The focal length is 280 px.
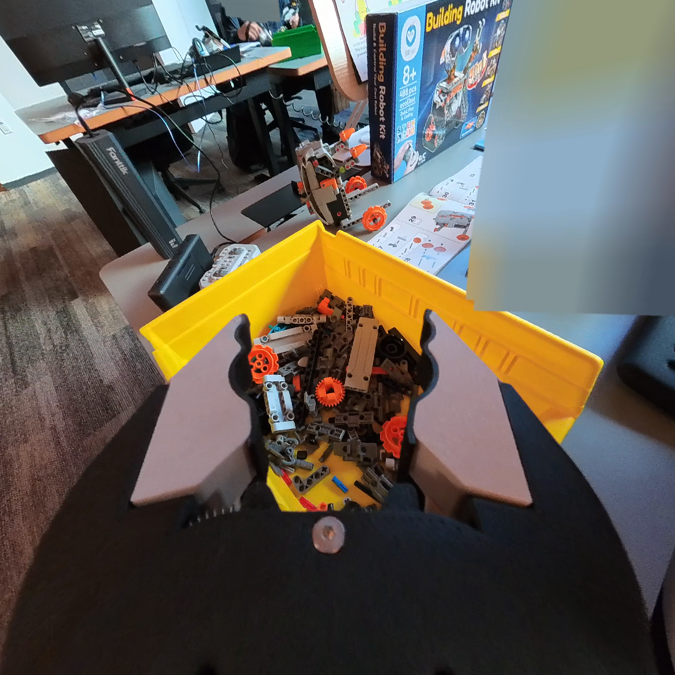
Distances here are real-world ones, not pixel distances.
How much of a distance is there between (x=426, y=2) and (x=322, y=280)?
42.2cm

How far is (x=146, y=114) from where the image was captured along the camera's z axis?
1.257 meters

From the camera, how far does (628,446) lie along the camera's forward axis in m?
0.235

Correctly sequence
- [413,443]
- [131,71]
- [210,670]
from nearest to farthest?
[210,670], [413,443], [131,71]

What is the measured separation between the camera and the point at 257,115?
181.1 cm

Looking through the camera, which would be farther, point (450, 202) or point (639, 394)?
point (450, 202)

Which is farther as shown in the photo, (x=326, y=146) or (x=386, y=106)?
(x=386, y=106)

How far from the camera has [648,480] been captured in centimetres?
22.0

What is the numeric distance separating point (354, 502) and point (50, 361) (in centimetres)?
185.4

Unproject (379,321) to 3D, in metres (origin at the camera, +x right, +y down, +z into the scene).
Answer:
(0.049, -0.019, 0.332)

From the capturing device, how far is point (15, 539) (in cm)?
92.8

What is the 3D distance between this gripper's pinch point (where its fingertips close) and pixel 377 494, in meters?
0.161

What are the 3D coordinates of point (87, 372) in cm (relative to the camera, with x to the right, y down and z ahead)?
(-117.1, 16.5, 132.4)

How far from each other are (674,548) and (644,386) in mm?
120

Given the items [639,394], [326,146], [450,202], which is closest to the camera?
[639,394]

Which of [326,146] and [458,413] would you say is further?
[326,146]

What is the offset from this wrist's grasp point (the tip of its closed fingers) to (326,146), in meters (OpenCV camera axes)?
(-0.016, -0.266, 0.262)

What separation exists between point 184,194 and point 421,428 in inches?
96.44

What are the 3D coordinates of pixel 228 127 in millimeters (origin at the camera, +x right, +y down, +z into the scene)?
(-888, -1714, 2311)

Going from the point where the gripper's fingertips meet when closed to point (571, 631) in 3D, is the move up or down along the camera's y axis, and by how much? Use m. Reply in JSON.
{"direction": "down", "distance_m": 0.056}

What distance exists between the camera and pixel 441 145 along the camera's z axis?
1.928 ft

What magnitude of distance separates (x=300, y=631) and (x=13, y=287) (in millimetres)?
2826

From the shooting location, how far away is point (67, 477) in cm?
103.0

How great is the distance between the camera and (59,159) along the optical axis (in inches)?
48.48

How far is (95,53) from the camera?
43.18 inches

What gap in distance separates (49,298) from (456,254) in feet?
7.703

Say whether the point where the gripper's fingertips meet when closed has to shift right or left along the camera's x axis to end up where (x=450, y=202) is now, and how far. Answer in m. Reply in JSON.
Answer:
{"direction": "right", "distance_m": 0.183}
